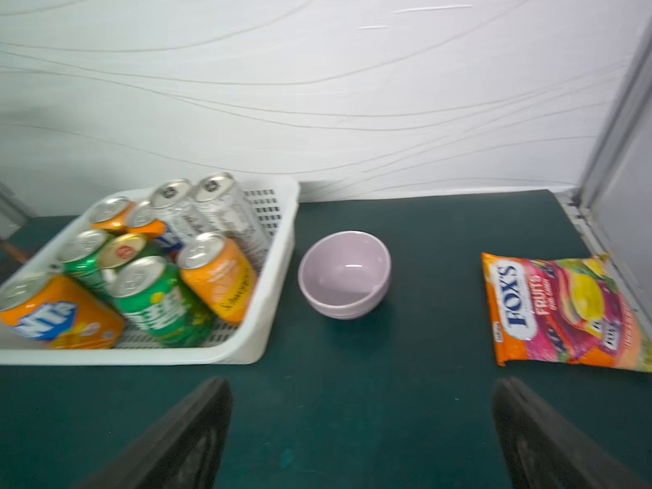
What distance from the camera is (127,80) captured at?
488 millimetres

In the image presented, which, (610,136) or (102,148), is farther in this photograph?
(102,148)

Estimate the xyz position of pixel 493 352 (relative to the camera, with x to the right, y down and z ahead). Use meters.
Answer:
(0.197, 0.118, 0.303)

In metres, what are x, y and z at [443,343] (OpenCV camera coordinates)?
(0.145, 0.112, 0.322)

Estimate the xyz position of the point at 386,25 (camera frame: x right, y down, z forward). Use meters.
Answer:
(0.084, -0.277, 0.359)

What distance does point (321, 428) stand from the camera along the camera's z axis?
295mm

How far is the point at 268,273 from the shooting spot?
0.335 m

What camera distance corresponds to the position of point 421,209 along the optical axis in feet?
1.609

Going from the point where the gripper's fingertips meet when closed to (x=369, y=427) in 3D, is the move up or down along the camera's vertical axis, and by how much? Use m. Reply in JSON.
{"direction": "down", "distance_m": 0.128}

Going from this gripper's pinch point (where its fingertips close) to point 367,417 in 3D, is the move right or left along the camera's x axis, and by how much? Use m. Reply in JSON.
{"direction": "right", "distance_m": 0.035}

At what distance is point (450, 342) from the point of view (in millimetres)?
321

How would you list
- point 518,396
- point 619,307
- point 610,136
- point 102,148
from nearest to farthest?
point 518,396 → point 619,307 → point 610,136 → point 102,148

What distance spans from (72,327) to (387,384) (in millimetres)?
384

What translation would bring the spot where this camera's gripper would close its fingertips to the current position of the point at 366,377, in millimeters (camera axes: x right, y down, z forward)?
(38, 95, 222)

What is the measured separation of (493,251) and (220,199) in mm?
396

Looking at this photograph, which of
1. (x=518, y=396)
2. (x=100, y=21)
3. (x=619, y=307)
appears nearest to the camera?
(x=518, y=396)

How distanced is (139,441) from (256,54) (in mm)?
468

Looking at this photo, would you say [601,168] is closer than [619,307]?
No

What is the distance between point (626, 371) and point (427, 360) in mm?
207

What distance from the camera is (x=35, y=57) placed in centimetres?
49.5

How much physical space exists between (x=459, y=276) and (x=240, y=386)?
317 mm

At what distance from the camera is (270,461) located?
287 millimetres

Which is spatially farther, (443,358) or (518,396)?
(443,358)

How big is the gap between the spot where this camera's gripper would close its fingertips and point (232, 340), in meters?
0.228

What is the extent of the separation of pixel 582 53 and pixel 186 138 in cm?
64.1

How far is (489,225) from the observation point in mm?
431

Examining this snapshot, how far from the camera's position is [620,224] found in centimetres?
35.6
